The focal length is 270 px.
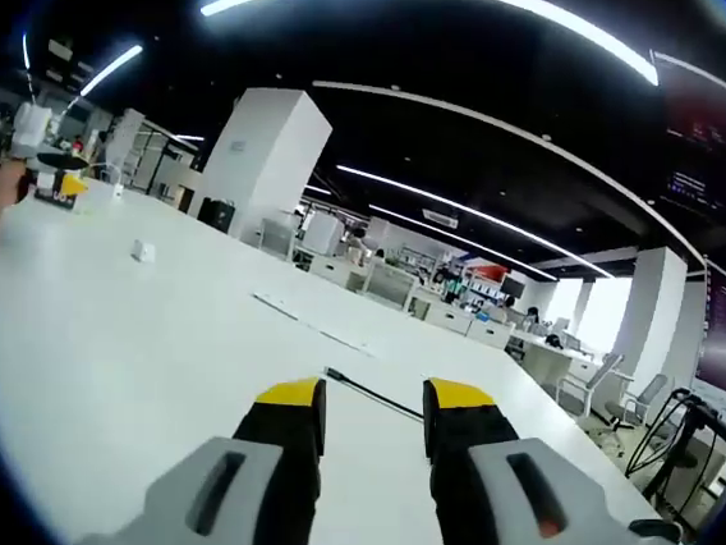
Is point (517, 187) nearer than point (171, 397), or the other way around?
point (171, 397)

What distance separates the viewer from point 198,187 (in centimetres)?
305.8

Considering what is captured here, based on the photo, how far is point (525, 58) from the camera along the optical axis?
1.36m

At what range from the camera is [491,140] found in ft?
8.89

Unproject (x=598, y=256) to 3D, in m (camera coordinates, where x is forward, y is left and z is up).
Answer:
(3.777, -4.609, 0.271)

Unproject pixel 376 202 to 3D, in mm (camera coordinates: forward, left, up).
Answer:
(4873, -245, 1288)

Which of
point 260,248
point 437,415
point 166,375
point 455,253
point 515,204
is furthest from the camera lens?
point 455,253

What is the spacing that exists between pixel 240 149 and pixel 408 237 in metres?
3.15

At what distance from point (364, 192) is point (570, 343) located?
14.888ft

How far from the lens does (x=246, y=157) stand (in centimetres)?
289.7

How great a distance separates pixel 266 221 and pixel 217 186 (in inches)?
39.19

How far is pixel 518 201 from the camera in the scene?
3.73m

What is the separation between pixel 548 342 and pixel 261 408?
3.20 metres

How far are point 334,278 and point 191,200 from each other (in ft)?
8.04

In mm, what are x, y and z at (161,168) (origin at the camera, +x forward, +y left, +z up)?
(5542, 5660, 2827)

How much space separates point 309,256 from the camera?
110.42 inches

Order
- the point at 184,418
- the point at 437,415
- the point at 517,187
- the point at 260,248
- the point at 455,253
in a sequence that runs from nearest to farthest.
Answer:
the point at 437,415
the point at 184,418
the point at 260,248
the point at 517,187
the point at 455,253

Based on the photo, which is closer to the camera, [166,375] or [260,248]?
[166,375]

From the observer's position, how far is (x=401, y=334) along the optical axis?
0.73m

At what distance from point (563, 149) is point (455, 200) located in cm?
254.8

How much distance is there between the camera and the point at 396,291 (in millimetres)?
2389

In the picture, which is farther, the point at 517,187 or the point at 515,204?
the point at 515,204

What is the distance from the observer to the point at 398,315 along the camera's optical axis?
3.283ft
